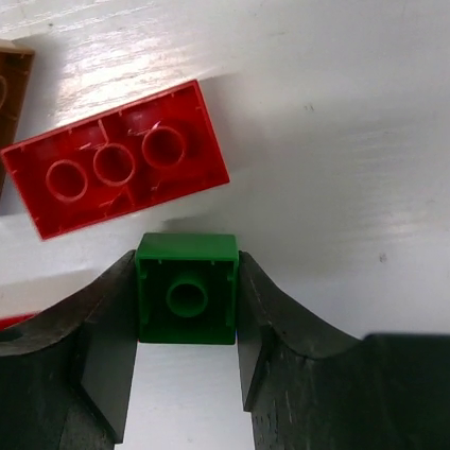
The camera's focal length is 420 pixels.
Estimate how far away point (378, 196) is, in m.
0.147
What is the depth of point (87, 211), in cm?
13.4
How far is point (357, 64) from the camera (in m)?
0.133
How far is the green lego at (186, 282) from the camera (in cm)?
13.9
